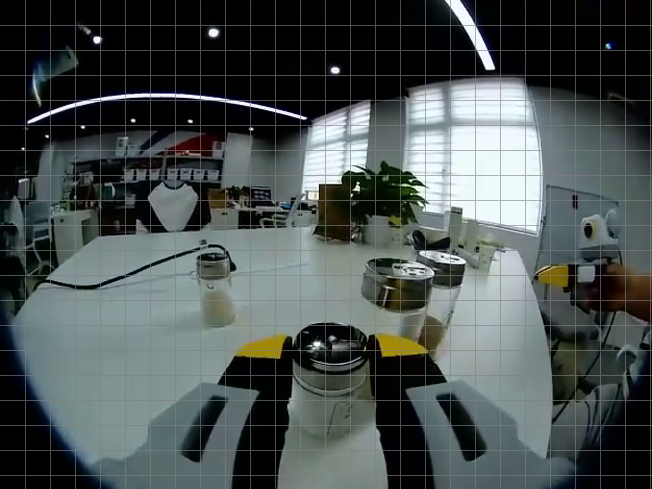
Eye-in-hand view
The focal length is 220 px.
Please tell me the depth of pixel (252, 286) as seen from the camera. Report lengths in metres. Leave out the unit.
0.4
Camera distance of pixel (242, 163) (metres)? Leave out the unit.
4.6
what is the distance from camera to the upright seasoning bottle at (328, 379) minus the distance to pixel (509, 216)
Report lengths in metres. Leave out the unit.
-1.5
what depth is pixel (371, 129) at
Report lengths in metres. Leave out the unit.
2.8
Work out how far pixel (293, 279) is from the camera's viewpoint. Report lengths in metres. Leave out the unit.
0.4
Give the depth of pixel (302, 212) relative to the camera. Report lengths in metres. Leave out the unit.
3.1
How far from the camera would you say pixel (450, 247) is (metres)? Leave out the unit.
1.0
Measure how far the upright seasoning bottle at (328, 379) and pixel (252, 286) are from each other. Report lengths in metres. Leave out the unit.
0.3
